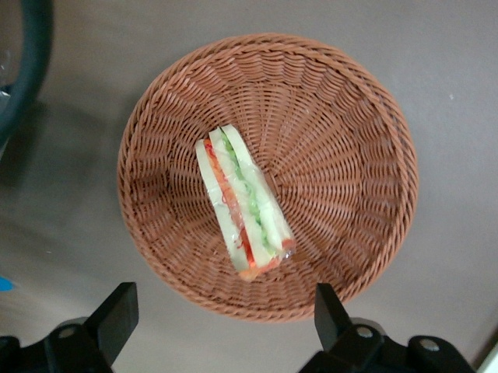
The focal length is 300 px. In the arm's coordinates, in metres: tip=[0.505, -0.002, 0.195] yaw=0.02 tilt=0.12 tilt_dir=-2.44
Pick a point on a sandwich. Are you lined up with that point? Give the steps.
Sandwich: pixel (243, 203)
Where the gripper would land: (245, 230)
Gap right in the image ≈ -0.004 m
Gap up in the image ≈ 0.017 m
Image right, in the arm's axes = (cos(yaw), sin(yaw)) = (cos(0.02), sin(0.02)) = (1.000, 0.020)
Image up, in the arm's axes = (-sin(yaw), cos(yaw)) = (-0.020, 1.000)
Move = gap right × image right + gap up × image up = -0.004 × (1.000, 0.020) + 0.017 × (-0.020, 1.000) = (-0.004, 0.017) m
Goal = tip + move = (0.505, -0.002) + (-0.004, 0.017) = (0.501, 0.015) m
Length of the move = √((-0.004)² + 0.017²) = 0.017 m
Lined up (within 0.02 m)? 0.017 < 0.02, so yes
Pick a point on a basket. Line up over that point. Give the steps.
Basket: pixel (350, 155)
Where the gripper would land: (245, 230)
Gap right in the image ≈ 0.102 m
Gap up in the image ≈ 0.048 m
Image right, in the arm's axes = (cos(yaw), sin(yaw)) = (cos(0.02), sin(0.02)) = (1.000, 0.020)
Image up, in the arm's axes = (-sin(yaw), cos(yaw)) = (-0.020, 1.000)
Move = gap right × image right + gap up × image up = 0.102 × (1.000, 0.020) + 0.048 × (-0.020, 1.000) = (0.101, 0.050) m
Goal = tip + move = (0.505, -0.002) + (0.101, 0.050) = (0.606, 0.048) m
Length of the move = √(0.101² + 0.050²) = 0.113 m
Lined up before moving (within 0.02 m)? 0.113 ≥ 0.02, so no
